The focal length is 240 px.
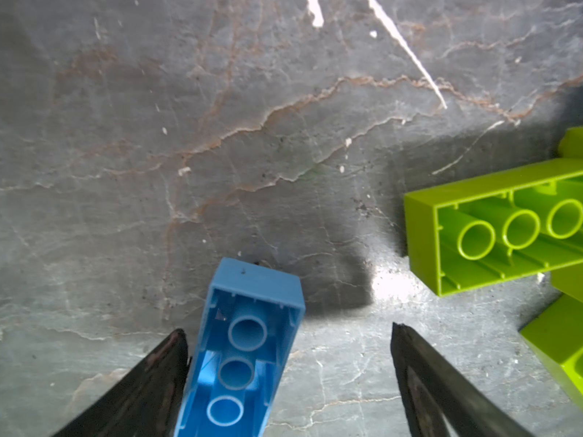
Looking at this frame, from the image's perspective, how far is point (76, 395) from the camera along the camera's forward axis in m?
0.11

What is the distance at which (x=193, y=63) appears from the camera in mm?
82

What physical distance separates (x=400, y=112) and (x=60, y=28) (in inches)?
4.67

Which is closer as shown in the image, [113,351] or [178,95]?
[178,95]

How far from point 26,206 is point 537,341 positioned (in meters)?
0.22

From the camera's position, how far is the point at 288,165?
0.305 feet

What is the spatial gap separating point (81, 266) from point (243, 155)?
0.253 feet

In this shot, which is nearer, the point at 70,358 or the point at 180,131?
the point at 180,131

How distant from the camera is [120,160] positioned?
8.9cm

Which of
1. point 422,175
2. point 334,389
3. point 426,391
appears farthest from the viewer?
point 334,389

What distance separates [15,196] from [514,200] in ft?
0.59

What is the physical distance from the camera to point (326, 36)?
82 millimetres

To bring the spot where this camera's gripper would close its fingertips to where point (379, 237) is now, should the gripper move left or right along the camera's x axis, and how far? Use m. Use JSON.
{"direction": "right", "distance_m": 0.037}

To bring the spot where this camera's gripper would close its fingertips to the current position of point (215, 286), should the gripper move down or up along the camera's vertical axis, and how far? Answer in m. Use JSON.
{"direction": "up", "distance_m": 0.027}

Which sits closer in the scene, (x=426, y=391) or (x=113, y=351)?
(x=426, y=391)

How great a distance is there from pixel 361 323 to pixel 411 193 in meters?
0.06

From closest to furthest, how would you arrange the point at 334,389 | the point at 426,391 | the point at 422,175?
the point at 426,391, the point at 422,175, the point at 334,389

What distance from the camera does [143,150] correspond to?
88 mm

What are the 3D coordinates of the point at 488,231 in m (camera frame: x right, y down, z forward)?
(0.067, 0.004, 0.083)

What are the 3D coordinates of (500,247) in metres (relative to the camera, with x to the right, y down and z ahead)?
(0.075, 0.010, 0.088)

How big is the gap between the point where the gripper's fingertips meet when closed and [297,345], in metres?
0.02

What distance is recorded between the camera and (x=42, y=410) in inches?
4.50

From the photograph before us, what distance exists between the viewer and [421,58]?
86 millimetres

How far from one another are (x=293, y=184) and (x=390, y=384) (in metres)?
0.11

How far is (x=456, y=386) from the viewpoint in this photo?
0.216 feet

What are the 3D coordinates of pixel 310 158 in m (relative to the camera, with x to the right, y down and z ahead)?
(0.008, -0.022, 0.093)

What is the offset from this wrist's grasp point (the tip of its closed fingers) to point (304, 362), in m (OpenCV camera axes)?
(0.006, 0.016, 0.021)
